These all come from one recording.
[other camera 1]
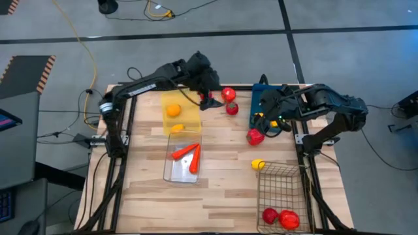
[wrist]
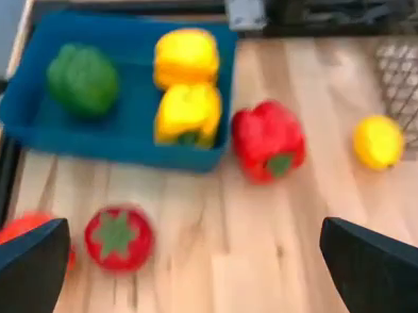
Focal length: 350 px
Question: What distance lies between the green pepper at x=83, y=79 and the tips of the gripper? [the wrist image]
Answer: 32.0 cm

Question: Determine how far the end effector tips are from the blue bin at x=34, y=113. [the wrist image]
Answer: 38.7 cm

